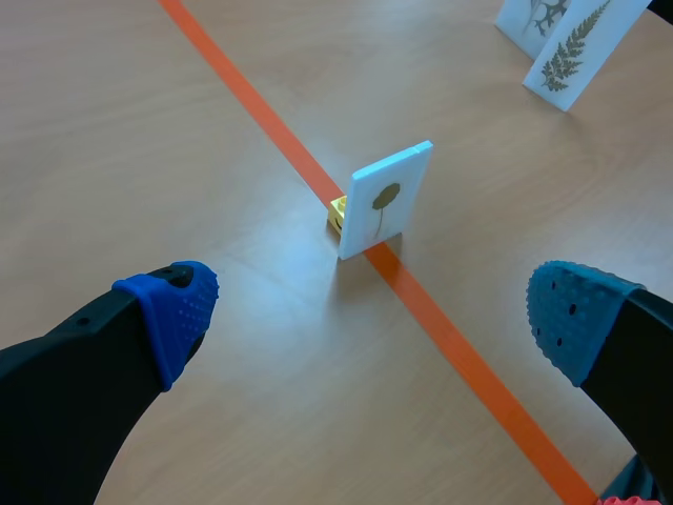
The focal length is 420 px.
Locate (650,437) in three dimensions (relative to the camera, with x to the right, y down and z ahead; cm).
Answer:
(6.1, 3.5, 8.0)

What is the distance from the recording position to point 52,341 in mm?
66

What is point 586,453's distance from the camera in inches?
9.72

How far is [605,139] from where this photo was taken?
15.74 inches

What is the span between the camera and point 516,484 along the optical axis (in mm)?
233

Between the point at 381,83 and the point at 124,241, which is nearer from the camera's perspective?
the point at 124,241

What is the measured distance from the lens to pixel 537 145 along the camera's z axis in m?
0.380

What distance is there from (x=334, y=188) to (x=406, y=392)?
0.521ft

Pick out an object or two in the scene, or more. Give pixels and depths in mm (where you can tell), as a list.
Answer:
- card [386,201]: 261 mm
- yellow brick [337,210]

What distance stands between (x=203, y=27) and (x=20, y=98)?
170 millimetres

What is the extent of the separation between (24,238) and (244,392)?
17.6 centimetres

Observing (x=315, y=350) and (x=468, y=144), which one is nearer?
(x=315, y=350)

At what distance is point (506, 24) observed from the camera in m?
0.466

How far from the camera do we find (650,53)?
495 mm

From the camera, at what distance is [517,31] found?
18.01 inches

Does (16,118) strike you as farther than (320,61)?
No

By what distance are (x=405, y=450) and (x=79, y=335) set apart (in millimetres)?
206

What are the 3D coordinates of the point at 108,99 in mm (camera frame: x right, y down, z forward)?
(-188, -131, 333)
